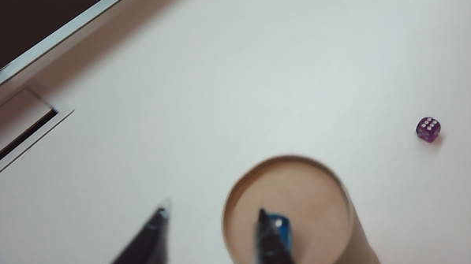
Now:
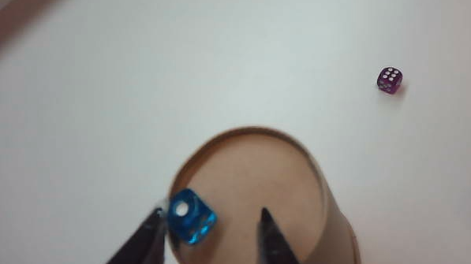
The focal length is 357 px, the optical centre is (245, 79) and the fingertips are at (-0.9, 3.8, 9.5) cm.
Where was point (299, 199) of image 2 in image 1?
[329, 219]
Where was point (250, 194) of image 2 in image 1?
[289, 211]
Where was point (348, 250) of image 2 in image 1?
out of view
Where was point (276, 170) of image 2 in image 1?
[312, 193]
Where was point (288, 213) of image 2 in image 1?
[319, 229]
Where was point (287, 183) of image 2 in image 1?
[320, 205]
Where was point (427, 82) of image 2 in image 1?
[464, 134]
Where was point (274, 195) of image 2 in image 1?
[309, 214]
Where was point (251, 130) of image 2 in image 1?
[294, 158]
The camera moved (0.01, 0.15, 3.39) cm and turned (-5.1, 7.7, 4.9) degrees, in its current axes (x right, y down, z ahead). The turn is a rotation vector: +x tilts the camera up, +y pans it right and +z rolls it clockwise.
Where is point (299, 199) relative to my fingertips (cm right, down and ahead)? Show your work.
Same point in image 1: (329, 219)
Lens distortion: small
Without the rotation = (329, 219) rotated by (5.1, -7.7, -4.9) degrees = (288, 175)
Parallax in y = 175 - 199 = -24 px
Pixels from centre = 175 - 79 = 96 px
Depth = (focal length * move down - pixels from centre * move ahead) / parallax = (357 * 0.15 - 96 * 3.39) / (-24) = (53.55 - 325.44) / (-24) = -271.89 / (-24) = 11.3 cm
Right of the camera = (x - centre x) * depth / focal length = (299 - 245) * 11.3 / 357 = 1.7 cm
Down from the camera = (y - centre y) * depth / focal length = (199 - 79) * 11.3 / 357 = 3.8 cm
Offset = (right, down, depth) - fingertips = (1.7, 3.8, 11.3) - (-0.9, 3.8, 9.5) = (2.6, 0.0, 1.8) cm
Between the fingers? no
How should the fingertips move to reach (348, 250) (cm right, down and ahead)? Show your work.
Same point in image 1: out of view, so can't triangulate
Depth ~ 15.8 cm
Right of the camera = (x - centre x) * depth / focal length = (348 - 245) * 15.8 / 357 = 4.6 cm
Down from the camera = (y - centre y) * depth / focal length = (250 - 79) * 15.8 / 357 = 7.6 cm
Offset = (right, down, depth) - fingertips = (4.6, 7.6, 15.8) - (-0.9, 3.8, 9.5) = (5.5, 3.8, 6.3) cm
Between the fingers? no
